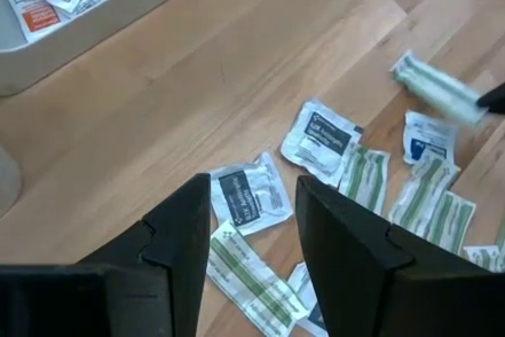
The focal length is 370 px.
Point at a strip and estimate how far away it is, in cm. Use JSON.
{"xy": [438, 91], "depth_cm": 32.2}
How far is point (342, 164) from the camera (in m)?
0.285
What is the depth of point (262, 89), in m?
0.287
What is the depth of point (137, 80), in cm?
26.5
